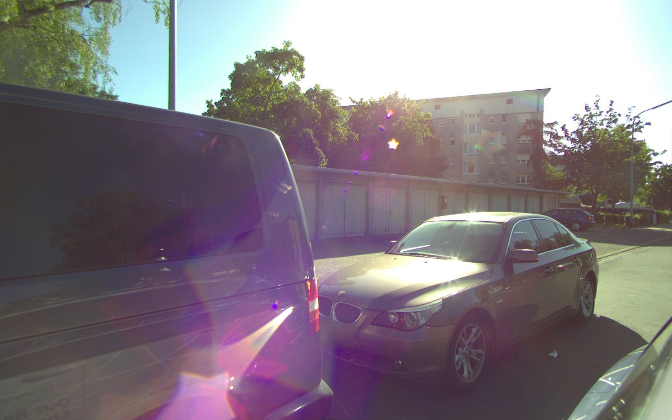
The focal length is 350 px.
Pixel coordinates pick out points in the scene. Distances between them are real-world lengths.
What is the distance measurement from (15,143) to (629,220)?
36774 mm

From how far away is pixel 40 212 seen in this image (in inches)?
45.1

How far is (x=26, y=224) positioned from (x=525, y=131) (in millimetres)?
53336

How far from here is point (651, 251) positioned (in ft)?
39.3

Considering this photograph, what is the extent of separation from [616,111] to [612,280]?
101 feet

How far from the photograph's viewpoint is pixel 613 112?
30.1 m

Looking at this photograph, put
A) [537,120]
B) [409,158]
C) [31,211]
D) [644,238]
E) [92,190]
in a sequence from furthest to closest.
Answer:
[537,120] → [409,158] → [644,238] → [92,190] → [31,211]

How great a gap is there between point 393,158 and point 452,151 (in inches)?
941

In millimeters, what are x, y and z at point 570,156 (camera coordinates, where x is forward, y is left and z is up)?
(32166, -22110, 4423)

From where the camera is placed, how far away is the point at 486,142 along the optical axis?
1879 inches

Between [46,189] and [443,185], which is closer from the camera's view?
[46,189]

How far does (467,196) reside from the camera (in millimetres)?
21159

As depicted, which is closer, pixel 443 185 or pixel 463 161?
pixel 443 185

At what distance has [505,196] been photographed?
24223mm

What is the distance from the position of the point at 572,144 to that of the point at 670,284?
33129 millimetres

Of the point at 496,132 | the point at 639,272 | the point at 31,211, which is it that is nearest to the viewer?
the point at 31,211

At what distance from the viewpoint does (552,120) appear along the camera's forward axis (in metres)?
40.0

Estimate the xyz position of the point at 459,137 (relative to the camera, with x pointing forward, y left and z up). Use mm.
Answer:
(48891, -18030, 9278)

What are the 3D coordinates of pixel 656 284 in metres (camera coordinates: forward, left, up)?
(6.74, -6.31, -1.47)

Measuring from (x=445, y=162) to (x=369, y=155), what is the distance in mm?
19559

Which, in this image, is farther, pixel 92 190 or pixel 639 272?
pixel 639 272

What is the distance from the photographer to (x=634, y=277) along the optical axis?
7.46 metres

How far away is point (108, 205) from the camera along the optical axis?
4.30 ft
